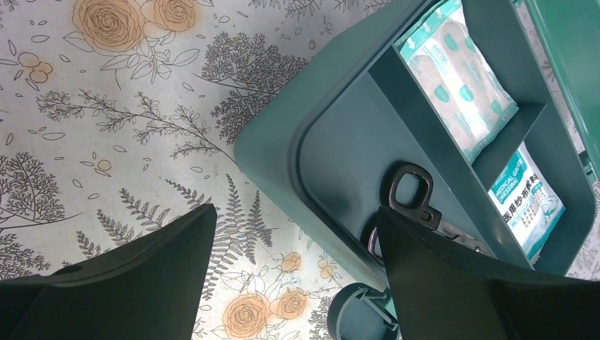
How far is the spot at pixel <496, 213> from the darker divided tray near <347, 141>? Reply in plain English.
Answer: 104 millimetres
Of the two, the teal-and-white sachet near <457, 85> and the medical gauze dressing near <527, 202>, which is closest to the camera? Reply in plain English.
Answer: It looks like the teal-and-white sachet is nearer.
What's the length of the vector from the medical gauze dressing near <527, 202> to the spot at pixel <162, 285>? Reply in plain English.
Answer: Just about 235 millimetres.
how far the teal-and-white sachet near <457, 85> from the spot at pixel <403, 88>
Reply in plain English.
Answer: About 50 millimetres apart.
does the darker divided tray near <347, 141> exceed 70 millimetres in distance from the camera
Write 1 for yes and 0 for no.
Answer: 1
Need to know if the spot at pixel <37, 101> is further from the camera than the spot at pixel <403, 88>. Write 1 for yes and 0 for no.
Answer: 1
I'm trying to tell which is farther from the camera, the spot at pixel <162, 285> or the spot at pixel <496, 213>. Reply in plain English.
Answer: It would be the spot at pixel <496, 213>.
how far away is the spot at pixel <208, 207> from the camera in this shot
Reply in plain English.
Answer: Around 140 millimetres.
